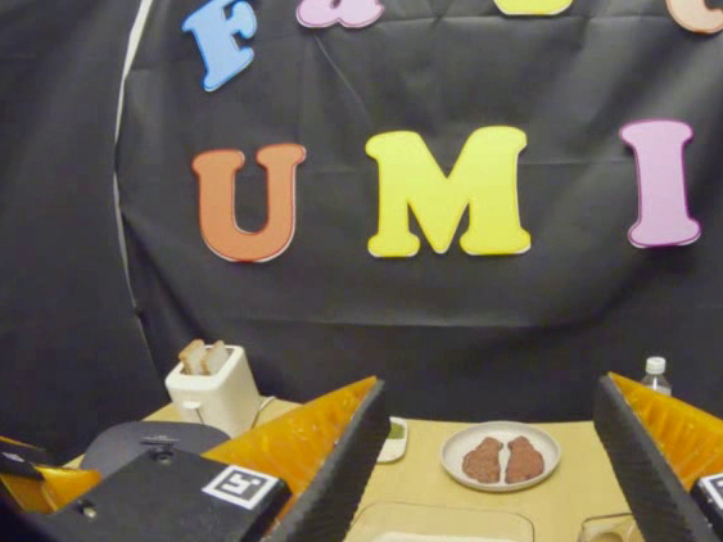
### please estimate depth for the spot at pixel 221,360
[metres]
0.80 metres

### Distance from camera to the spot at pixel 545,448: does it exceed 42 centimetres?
yes

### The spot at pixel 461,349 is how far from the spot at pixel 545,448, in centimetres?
32 centimetres

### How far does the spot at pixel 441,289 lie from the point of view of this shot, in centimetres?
87 centimetres

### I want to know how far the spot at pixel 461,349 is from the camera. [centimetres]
87 centimetres

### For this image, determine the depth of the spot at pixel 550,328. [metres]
0.79 metres

